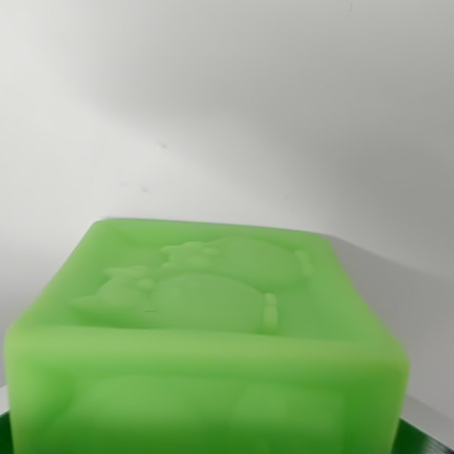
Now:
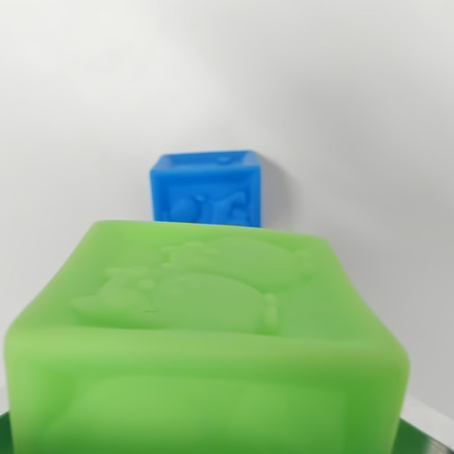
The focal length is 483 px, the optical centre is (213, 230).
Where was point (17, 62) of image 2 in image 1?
out of view
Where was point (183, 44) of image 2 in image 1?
out of view
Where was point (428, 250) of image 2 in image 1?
out of view
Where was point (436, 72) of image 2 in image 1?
out of view
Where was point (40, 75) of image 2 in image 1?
out of view
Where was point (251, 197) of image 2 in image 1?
out of view
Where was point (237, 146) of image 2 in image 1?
out of view
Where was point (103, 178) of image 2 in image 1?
out of view
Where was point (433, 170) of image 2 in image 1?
out of view
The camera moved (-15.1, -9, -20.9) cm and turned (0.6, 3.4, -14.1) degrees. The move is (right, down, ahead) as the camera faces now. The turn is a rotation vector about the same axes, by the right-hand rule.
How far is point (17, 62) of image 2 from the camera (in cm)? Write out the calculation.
Same point in image 1: out of view, so can't triangulate
Depth ≈ 27.2 cm
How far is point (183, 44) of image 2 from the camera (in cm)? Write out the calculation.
Same point in image 1: out of view, so can't triangulate
Depth ≈ 27.0 cm
